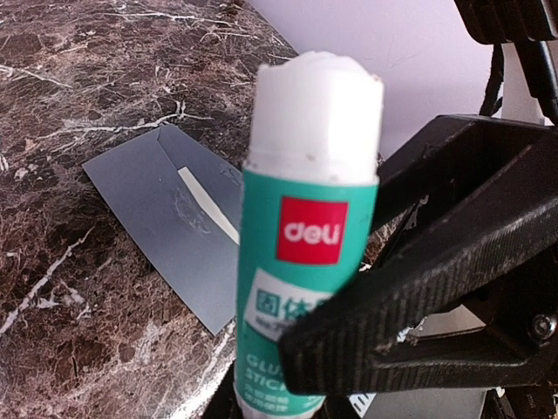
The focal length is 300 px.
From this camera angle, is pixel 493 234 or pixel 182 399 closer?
pixel 493 234

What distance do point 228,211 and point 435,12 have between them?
1.936 ft

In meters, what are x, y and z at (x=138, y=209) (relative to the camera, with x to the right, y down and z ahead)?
(-0.133, -0.002, 0.279)

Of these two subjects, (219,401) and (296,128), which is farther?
(219,401)

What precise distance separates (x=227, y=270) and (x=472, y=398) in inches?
24.47

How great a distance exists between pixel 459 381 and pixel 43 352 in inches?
10.82

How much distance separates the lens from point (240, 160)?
392 mm

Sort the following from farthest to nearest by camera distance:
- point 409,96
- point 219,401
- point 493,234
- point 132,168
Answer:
point 409,96
point 132,168
point 219,401
point 493,234

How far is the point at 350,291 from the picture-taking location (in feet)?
0.16

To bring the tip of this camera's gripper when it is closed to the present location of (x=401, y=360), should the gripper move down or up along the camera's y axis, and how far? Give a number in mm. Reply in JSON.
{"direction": "up", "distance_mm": 25}

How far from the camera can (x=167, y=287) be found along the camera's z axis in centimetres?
26.8

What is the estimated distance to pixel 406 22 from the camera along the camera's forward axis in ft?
1.71

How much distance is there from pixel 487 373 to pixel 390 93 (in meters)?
0.69

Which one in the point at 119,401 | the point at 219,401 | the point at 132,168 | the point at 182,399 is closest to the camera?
the point at 219,401

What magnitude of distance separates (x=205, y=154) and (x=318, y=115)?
333 millimetres

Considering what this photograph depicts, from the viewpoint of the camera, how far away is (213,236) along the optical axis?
313mm

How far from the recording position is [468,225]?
45mm

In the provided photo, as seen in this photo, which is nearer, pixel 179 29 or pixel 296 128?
pixel 296 128

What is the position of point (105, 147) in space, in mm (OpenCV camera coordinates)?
(-182, -70, 289)

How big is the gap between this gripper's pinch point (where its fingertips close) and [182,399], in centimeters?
19.6

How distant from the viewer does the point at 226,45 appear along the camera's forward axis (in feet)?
1.63

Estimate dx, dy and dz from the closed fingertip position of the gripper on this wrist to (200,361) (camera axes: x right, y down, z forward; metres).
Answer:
(-0.069, 0.088, 0.160)

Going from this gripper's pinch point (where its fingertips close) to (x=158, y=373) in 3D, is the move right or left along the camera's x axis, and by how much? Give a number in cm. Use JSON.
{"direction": "left", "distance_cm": 10.3}

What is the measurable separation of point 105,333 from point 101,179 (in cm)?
14.9

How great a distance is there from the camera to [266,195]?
0.05m

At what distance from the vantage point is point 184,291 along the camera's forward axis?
10.70 inches

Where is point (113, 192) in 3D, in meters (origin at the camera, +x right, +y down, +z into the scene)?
(-0.158, -0.018, 0.271)
